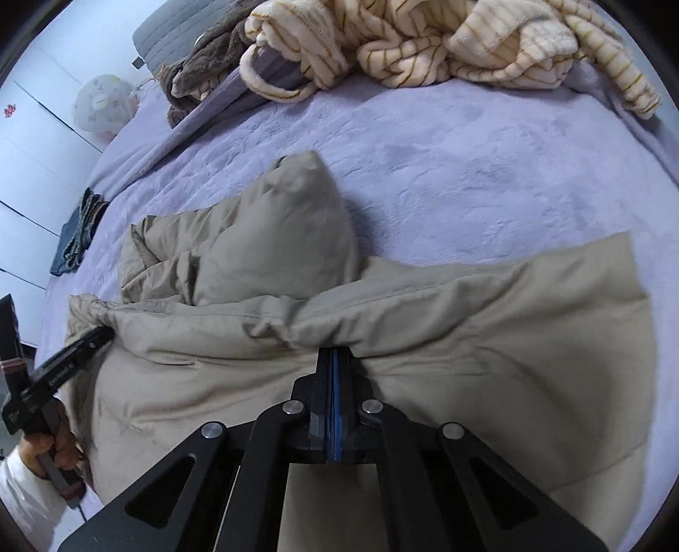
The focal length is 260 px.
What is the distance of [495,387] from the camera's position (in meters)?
0.101

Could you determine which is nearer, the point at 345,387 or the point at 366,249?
the point at 345,387

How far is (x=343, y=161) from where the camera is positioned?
0.196 metres

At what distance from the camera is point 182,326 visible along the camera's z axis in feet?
0.403

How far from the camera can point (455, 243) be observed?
0.140 m

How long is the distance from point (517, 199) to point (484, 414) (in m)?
0.133

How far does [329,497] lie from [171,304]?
0.143 meters

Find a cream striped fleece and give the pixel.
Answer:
(424,43)

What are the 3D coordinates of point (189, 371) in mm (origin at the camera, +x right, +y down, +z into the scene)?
(-82, 47, 127)

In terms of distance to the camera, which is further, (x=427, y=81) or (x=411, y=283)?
(x=427, y=81)

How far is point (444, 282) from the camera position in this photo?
0.105 m

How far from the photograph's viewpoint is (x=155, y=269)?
0.163 metres

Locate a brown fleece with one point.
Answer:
(199, 63)

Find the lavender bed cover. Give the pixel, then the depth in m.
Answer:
[488, 169], 0.146 m

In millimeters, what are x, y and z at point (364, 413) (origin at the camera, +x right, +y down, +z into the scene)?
(10, 40, 77)

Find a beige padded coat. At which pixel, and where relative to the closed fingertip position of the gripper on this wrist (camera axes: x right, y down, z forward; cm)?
(467, 339), offset (6.2, -1.2, -1.9)

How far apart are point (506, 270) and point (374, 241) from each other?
8.2 centimetres

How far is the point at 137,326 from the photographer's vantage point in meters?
0.135

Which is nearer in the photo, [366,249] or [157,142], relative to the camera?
[366,249]

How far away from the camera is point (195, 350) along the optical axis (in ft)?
0.403

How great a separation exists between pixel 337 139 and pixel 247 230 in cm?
15.3
